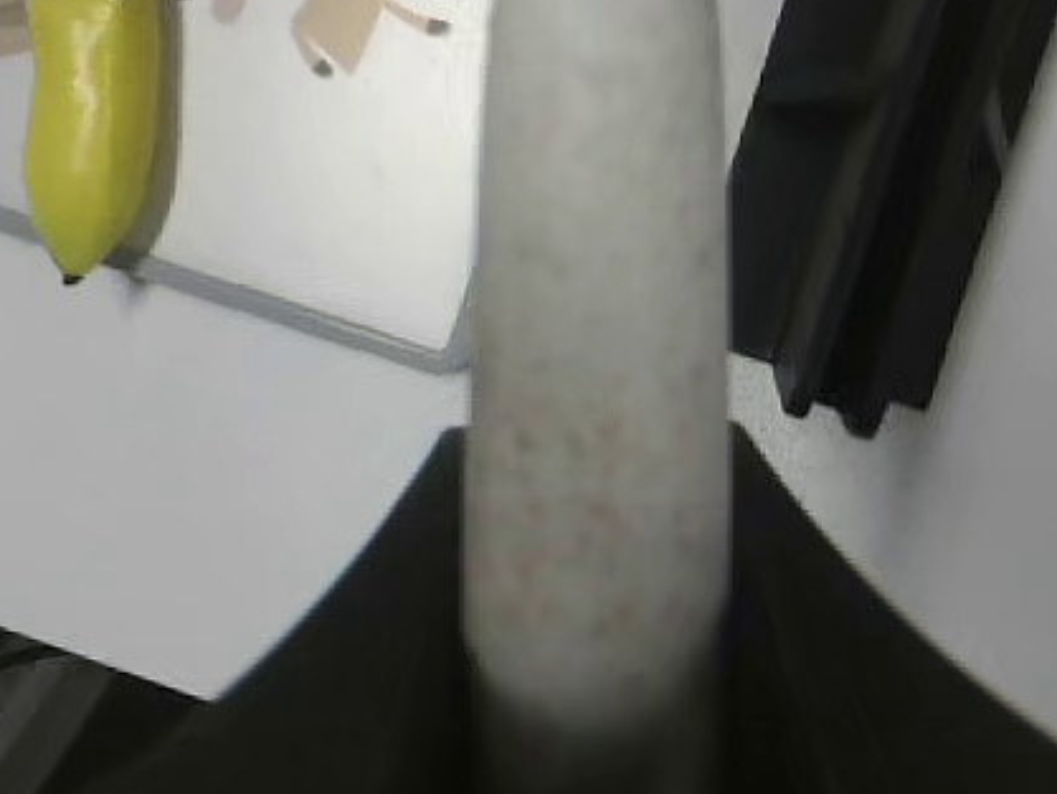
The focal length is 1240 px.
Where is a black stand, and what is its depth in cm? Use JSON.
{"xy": [916, 26], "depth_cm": 25.6}
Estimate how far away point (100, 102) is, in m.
0.366
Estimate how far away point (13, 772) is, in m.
0.937
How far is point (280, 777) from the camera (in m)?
0.066
